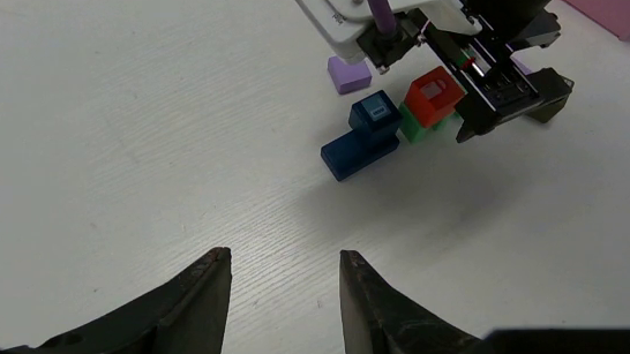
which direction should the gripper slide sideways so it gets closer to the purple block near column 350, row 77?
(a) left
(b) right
(b) right
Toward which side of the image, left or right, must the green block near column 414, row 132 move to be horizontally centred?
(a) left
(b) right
(a) left
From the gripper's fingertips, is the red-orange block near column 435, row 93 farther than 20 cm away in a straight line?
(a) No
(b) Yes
(b) Yes
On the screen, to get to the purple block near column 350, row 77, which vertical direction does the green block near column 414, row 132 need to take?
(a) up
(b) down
(a) up
